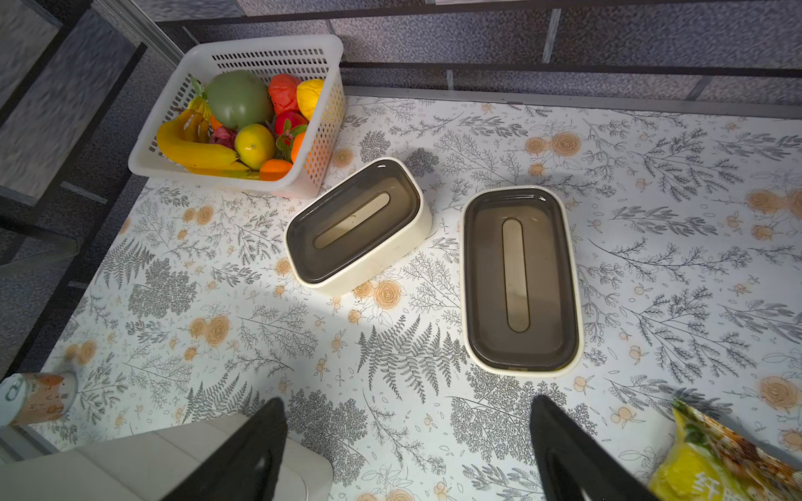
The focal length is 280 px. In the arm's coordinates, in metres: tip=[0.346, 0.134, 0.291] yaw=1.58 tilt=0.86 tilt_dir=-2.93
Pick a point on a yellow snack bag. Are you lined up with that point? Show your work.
Yellow snack bag: pixel (714, 466)
Going straight down, the gripper lands at: (459, 383)
Gap right in the image ≈ 0.217 m
Gap up in the image ≈ -0.059 m
Image right, in the arm's axes = (cos(yaw), sin(yaw)) = (cos(1.58), sin(1.58)) = (-0.009, 1.000)
Image up, in the arm's axes = (-sin(yaw), cos(yaw)) = (-1.000, -0.009)
Move = gap right × image right + gap up × image up = 0.217 × (-0.009, 1.000) + (-0.059) × (-1.000, -0.009) = (0.057, 0.218) m
Target = tip + move = (0.346, 0.134) + (0.057, 0.218) = (0.403, 0.352) m
Distance to move = √(0.057² + 0.218²) = 0.225 m
Lined up (within 0.02 m)? 0.225 ≥ 0.02, so no
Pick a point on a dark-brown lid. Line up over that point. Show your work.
Dark-brown lid: pixel (519, 279)
Going straight down, the gripper lands at: (459, 383)
Gap right in the image ≈ 0.075 m
Gap up in the image ≈ 0.099 m
Image right, in the arm's axes = (cos(yaw), sin(yaw)) = (cos(1.58), sin(1.58)) = (-0.009, 1.000)
Image up, in the arm's axes = (-sin(yaw), cos(yaw)) = (-1.000, -0.009)
Move = gap right × image right + gap up × image up = 0.075 × (-0.009, 1.000) + 0.099 × (-1.000, -0.009) = (-0.100, 0.074) m
Target = tip + move = (0.346, 0.134) + (-0.100, 0.074) = (0.246, 0.208) m
Distance to move = √((-0.100)² + 0.074²) = 0.124 m
Lined up to begin with (within 0.02 m)? 0.124 ≥ 0.02, so no
